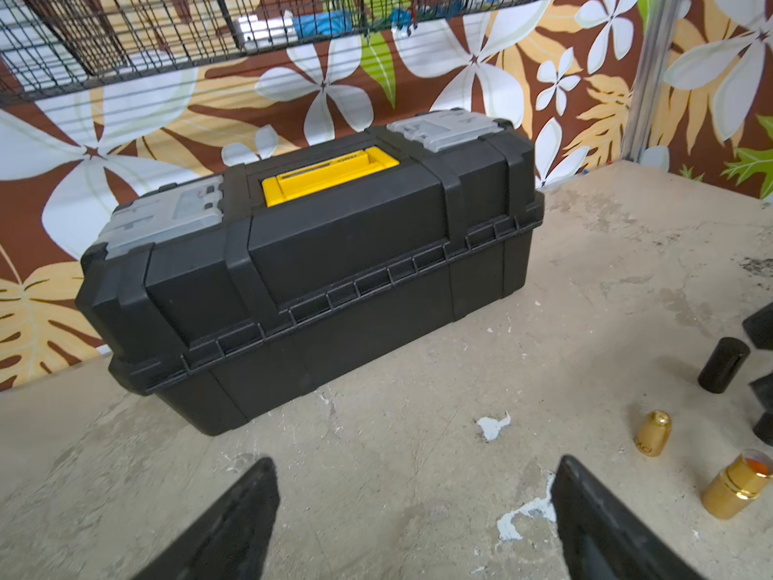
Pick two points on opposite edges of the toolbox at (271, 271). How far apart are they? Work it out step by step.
True size ≈ 38.3 cm
Endpoints: (112, 349), (531, 145)
Size in the image = √((531 − 112)² + (349 − 145)²) = 466 px
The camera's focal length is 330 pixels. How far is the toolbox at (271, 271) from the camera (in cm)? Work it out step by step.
Distance = focal length × true size / size in the image = 330 × 38.3 / 466 = 27.1 cm
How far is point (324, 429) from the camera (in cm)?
31.6
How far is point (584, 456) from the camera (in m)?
0.266
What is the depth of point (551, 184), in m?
0.671
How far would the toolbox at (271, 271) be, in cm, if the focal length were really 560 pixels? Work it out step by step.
Distance = focal length × true size / size in the image = 560 × 38.3 / 466 = 46.0 cm
